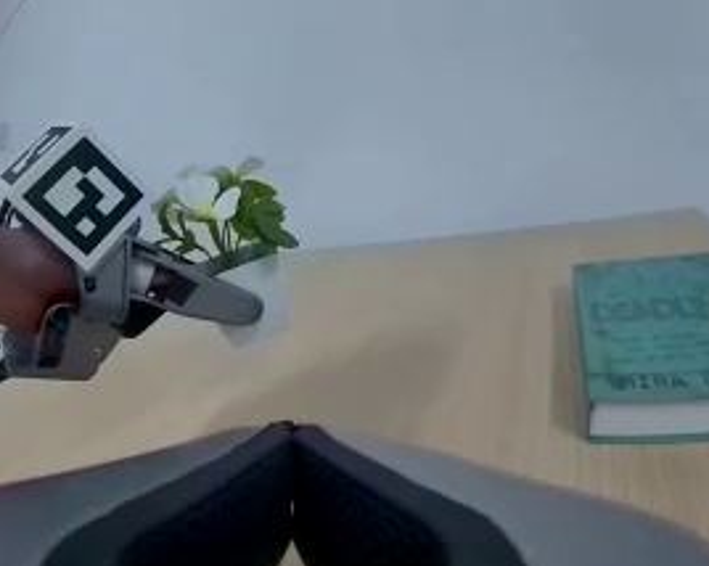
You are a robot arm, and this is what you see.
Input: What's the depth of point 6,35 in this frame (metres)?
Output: Approximately 1.290 metres.
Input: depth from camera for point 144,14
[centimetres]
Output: About 94.9 centimetres.
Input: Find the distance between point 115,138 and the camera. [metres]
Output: Somewhere near 1.185 metres.
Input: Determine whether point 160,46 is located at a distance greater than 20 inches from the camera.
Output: yes
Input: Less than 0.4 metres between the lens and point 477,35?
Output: no
